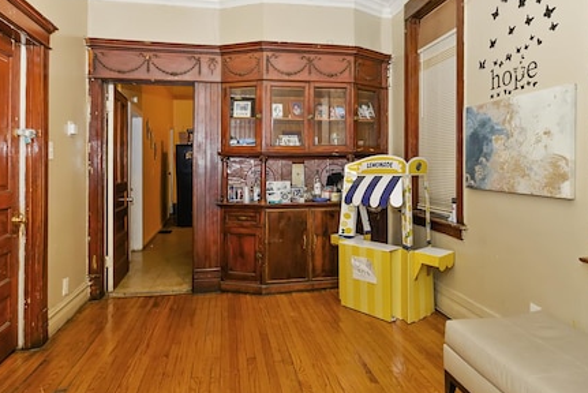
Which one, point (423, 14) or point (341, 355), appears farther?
point (423, 14)

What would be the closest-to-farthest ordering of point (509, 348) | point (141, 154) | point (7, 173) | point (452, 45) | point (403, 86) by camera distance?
point (509, 348)
point (7, 173)
point (452, 45)
point (403, 86)
point (141, 154)

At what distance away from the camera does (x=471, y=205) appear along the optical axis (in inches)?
123

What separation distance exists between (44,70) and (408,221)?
123 inches

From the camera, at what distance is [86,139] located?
395cm

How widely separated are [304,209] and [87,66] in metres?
2.62

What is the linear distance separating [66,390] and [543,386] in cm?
251

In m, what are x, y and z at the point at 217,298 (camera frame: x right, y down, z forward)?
(-0.77, 1.02, 4.14)

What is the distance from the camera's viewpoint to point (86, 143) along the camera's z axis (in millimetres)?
3945

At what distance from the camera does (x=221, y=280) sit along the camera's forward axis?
4.34 meters

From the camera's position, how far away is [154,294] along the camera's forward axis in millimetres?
4242

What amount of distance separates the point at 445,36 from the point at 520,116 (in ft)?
4.43

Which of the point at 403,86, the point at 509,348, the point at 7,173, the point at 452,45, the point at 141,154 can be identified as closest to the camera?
the point at 509,348

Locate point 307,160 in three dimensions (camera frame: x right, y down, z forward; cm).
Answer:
(16, -41, 444)

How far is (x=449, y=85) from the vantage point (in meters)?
3.48

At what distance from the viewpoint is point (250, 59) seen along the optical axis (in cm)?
413

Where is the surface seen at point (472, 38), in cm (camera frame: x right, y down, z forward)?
(139, -123, 302)

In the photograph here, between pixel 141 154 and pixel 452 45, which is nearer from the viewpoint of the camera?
pixel 452 45

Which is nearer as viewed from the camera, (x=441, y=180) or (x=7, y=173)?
(x=7, y=173)

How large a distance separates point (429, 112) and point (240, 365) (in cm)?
278

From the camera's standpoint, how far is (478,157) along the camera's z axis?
294 centimetres

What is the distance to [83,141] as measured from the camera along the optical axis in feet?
12.8

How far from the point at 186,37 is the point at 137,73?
2.08 feet
